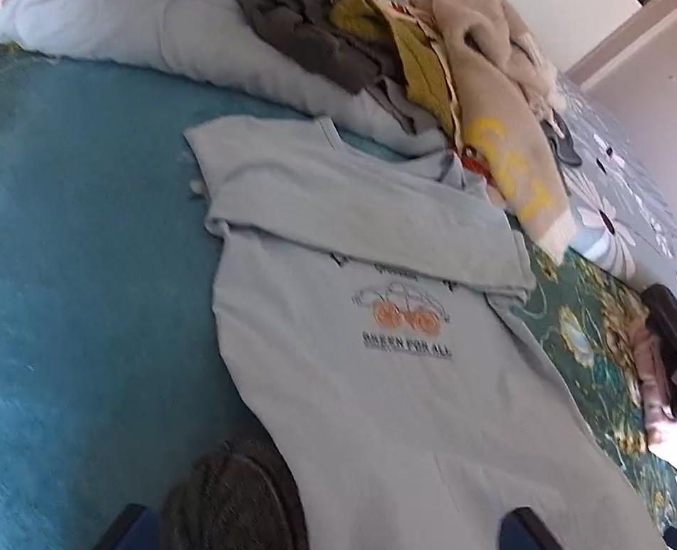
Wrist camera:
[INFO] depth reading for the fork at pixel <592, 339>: No fork in this image.
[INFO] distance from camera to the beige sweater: 52.7 cm.
